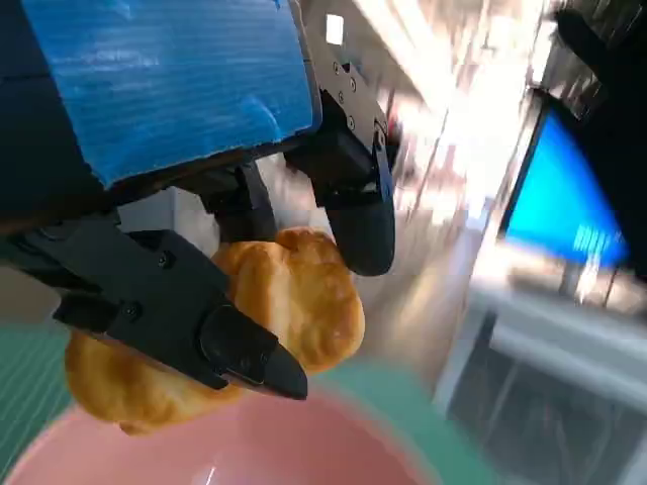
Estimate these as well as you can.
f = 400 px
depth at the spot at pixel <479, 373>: 52.5 inches.
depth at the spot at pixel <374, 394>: 16.5 inches.
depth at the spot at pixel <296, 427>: 10.5 inches.
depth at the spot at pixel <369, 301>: 93.6 inches.
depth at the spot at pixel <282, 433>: 10.6 inches.
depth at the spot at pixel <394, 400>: 16.5 inches.
